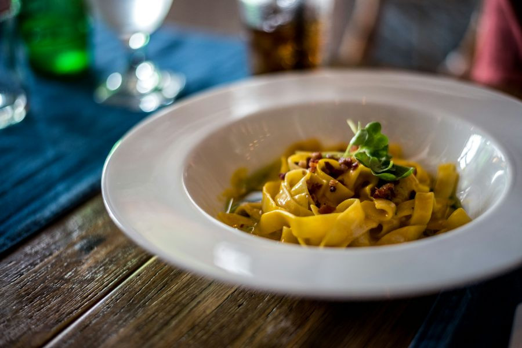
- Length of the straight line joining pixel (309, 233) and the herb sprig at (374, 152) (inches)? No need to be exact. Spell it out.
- Three inches
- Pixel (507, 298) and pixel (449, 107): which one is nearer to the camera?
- Pixel (507, 298)
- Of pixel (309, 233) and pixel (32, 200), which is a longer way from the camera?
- Pixel (32, 200)
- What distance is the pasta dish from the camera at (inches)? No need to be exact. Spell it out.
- Twenty inches
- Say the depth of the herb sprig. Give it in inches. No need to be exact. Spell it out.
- Nineteen inches
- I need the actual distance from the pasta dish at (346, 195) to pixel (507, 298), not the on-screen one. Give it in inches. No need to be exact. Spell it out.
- Four inches
